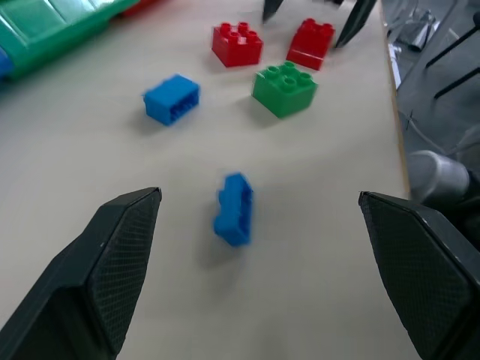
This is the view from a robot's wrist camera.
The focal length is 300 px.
the smaller blue block at [233, 210] distance from lens: 12.8 centimetres.
the smaller blue block at [233, 210] end-to-end length: 3.4 centimetres.
